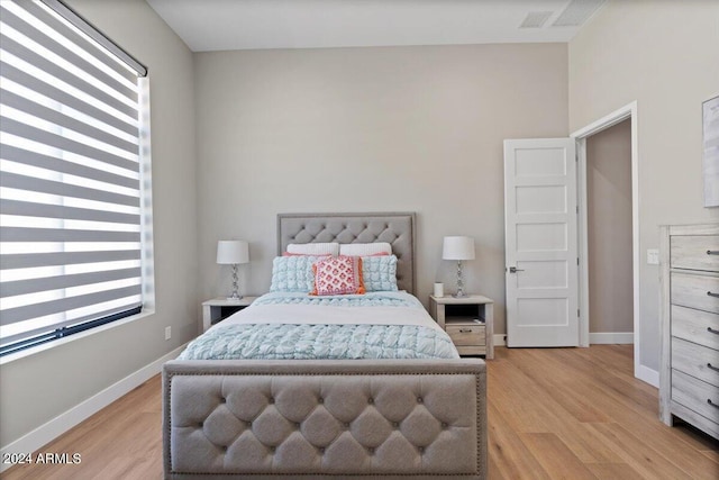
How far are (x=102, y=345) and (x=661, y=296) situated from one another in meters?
3.70

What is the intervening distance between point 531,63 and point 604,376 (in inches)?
125

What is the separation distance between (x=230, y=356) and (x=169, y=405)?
34cm

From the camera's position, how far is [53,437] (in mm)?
2166

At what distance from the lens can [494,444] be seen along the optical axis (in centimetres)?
208

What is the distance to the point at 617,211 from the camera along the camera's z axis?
3.98m

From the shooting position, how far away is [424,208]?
158 inches

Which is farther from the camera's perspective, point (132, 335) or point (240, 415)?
point (132, 335)

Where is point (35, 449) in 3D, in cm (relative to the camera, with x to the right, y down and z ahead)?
(-181, 116, 205)

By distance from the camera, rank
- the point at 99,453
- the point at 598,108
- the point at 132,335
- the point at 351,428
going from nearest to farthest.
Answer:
the point at 351,428
the point at 99,453
the point at 132,335
the point at 598,108

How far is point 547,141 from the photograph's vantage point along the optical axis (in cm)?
383

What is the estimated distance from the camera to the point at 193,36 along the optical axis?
3748 mm

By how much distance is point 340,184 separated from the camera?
4023 mm

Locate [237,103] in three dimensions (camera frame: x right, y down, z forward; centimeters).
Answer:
(-134, -150, 406)

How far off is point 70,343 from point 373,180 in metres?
2.91

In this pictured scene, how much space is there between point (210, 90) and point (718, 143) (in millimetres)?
4377

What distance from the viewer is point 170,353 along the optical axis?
3.49 meters

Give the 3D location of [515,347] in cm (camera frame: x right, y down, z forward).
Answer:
(163, 113, 386)

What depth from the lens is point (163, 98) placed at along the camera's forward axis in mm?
3461

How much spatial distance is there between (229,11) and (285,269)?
241 centimetres

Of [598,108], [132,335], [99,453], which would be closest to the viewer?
[99,453]

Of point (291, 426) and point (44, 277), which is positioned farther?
point (44, 277)

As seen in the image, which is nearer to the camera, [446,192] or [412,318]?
[412,318]
